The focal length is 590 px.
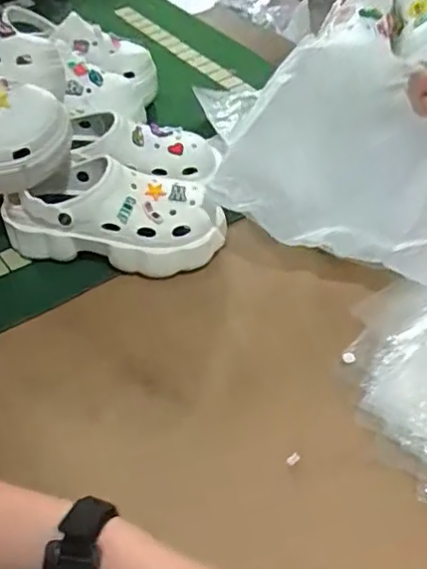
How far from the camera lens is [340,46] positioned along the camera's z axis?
81.7 cm

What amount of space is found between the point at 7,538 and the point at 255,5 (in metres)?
1.148

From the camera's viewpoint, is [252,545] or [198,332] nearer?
[252,545]

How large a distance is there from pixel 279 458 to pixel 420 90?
0.506m

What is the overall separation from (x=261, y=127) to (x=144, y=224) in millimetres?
188

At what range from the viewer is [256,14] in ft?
4.068

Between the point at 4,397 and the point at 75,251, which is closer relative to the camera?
the point at 4,397

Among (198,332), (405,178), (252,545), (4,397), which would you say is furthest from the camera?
(405,178)

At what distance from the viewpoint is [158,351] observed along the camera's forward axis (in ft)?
2.066

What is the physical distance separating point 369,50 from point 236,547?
25.40 inches

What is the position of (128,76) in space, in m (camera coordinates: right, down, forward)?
(-0.122, -0.294, 0.868)

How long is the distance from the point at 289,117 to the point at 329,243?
17.6 cm

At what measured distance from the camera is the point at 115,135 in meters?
0.724

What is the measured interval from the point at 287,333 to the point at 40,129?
1.099 ft

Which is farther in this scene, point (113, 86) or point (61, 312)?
point (113, 86)

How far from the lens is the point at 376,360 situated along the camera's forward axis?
61.9cm

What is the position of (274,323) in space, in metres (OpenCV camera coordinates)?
(0.067, 0.045, 0.656)

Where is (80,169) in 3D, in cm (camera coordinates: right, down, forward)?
(-16.0, -13.6, 71.4)

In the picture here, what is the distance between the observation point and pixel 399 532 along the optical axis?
0.510 meters

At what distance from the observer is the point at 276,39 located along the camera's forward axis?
124.2cm

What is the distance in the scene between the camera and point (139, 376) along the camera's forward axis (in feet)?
2.000

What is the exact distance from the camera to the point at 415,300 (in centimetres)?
65.7

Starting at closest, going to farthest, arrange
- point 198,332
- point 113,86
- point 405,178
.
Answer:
point 198,332
point 405,178
point 113,86
